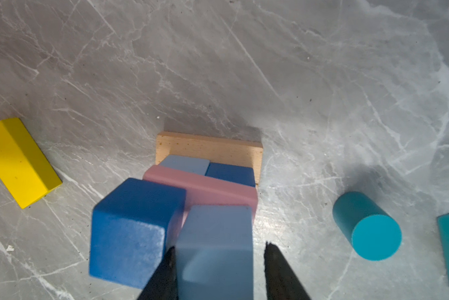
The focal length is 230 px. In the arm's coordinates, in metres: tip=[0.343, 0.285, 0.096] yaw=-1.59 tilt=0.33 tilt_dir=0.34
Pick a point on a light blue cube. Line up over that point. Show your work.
Light blue cube: at (214, 246)
Spot straight below the gripper: (220, 257)
Gap right in the picture ~ -0.001 m
Gap up in the picture ~ 0.011 m
Picture right, in the arm's axes = (cos(yaw), sin(yaw)) = (cos(-1.59), sin(-1.59)) = (-0.019, -1.000)
Picture up, in the arm's axes = (-sin(yaw), cos(yaw)) = (1.000, -0.019)
Move = gap right * picture right + gap up * picture up = -0.001 * (-0.019, -1.000) + 0.011 * (1.000, -0.019) = (0.011, 0.001) m
Goal = tip + move = (0.343, 0.285) + (0.011, 0.001) = (0.354, 0.286) m
Distance to move = sqrt(0.011**2 + 0.001**2) = 0.011 m
Lined up before the move (within 0.02 m)? 0.011 < 0.02, so yes
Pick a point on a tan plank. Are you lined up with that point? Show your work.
Tan plank: at (240, 153)
Spot straight below the gripper: (220, 257)
Gap right in the picture ~ 0.006 m
Gap up in the picture ~ 0.024 m
Picture right, in the arm's axes = (cos(yaw), sin(yaw)) = (cos(-1.59), sin(-1.59)) = (-0.019, -1.000)
Picture up, in the arm's axes = (-sin(yaw), cos(yaw)) = (1.000, -0.019)
Move = gap right * picture right + gap up * picture up = 0.006 * (-0.019, -1.000) + 0.024 * (1.000, -0.019) = (0.024, -0.006) m
Goal = tip + move = (0.343, 0.285) + (0.024, -0.006) = (0.367, 0.279) m
Distance to move = sqrt(0.024**2 + (-0.006)**2) = 0.025 m
Lined up (within 0.02 m)? 0.025 >= 0.02, so no
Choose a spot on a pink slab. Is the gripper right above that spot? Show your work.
Pink slab: at (207, 190)
Spot straight below the gripper: (220, 257)
Gap right in the picture ~ -0.009 m
Gap up in the picture ~ 0.018 m
Picture right, in the arm's axes = (cos(yaw), sin(yaw)) = (cos(-1.59), sin(-1.59)) = (-0.019, -1.000)
Picture up, in the arm's axes = (-sin(yaw), cos(yaw)) = (1.000, -0.019)
Move = gap right * picture right + gap up * picture up = -0.009 * (-0.019, -1.000) + 0.018 * (1.000, -0.019) = (0.018, 0.009) m
Goal = tip + move = (0.343, 0.285) + (0.018, 0.009) = (0.361, 0.294) m
Distance to move = sqrt(0.018**2 + 0.009**2) = 0.02012 m
Lined up (within 0.02 m)? 0.02012 >= 0.02, so no
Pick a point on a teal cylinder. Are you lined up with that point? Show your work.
Teal cylinder: at (372, 231)
Spot straight below the gripper: (220, 257)
Gap right in the picture ~ 0.087 m
Gap up in the picture ~ -0.016 m, ignoring height (the point only appears above the landing spot because of the viewpoint)
Picture right, in the arm's axes = (cos(yaw), sin(yaw)) = (cos(-1.59), sin(-1.59)) = (-0.019, -1.000)
Picture up, in the arm's axes = (-sin(yaw), cos(yaw)) = (1.000, -0.019)
Move = gap right * picture right + gap up * picture up = 0.087 * (-0.019, -1.000) + (-0.016) * (1.000, -0.019) = (-0.018, -0.087) m
Goal = tip + move = (0.343, 0.285) + (-0.018, -0.087) = (0.325, 0.198) m
Distance to move = sqrt((-0.018)**2 + (-0.087)**2) = 0.089 m
Lined up (within 0.02 m)? 0.089 >= 0.02, so no
